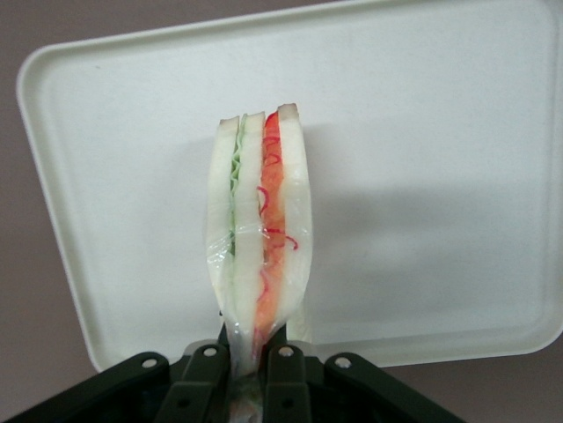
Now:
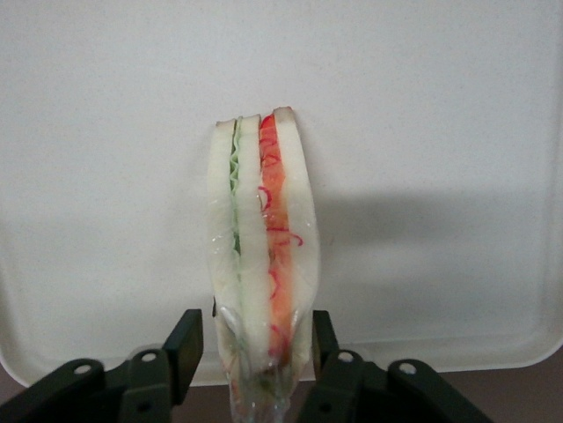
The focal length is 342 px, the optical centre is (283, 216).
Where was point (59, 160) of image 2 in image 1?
[138, 195]
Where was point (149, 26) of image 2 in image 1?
[213, 86]
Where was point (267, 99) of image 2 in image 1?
[310, 140]
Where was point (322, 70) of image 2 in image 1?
[354, 116]
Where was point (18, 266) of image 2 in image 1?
[103, 282]
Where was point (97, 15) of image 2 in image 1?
[171, 79]
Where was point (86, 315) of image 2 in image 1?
[160, 321]
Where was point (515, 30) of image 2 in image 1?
[511, 79]
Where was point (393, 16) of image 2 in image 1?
[412, 71]
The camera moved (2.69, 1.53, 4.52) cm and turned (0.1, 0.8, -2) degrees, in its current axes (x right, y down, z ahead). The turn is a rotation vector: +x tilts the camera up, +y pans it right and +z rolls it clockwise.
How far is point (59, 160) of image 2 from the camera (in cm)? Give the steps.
Same point in image 1: (138, 195)
Lens distortion: small
With the camera's turn undone = (138, 195) rotated by (-0.1, -0.8, 2) degrees = (133, 190)
Parallax in x = 133 − 59 = 74 px
Pixels from centre = 133 − 283 = -150 px
Depth = (focal length × move right − pixels from centre × move ahead) / parallax = (342 × 2.69 − (-150) × 4.52) / 74 = (919.98 − (-678)) / 74 = 1597.98 / 74 = 21.6 cm
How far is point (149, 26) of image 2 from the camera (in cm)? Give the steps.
Same point in image 1: (213, 86)
Lens distortion: small
With the camera's turn undone = (213, 86) rotated by (-0.1, -0.8, 2) degrees = (213, 84)
Parallax in x = 213 − 149 = 64 px
Pixels from centre = 213 − 283 = -70 px
Depth = (focal length × move right − pixels from centre × move ahead) / parallax = (342 × 2.69 − (-70) × 4.52) / 64 = (919.98 − (-316.4)) / 64 = 1236.38 / 64 = 19.3 cm
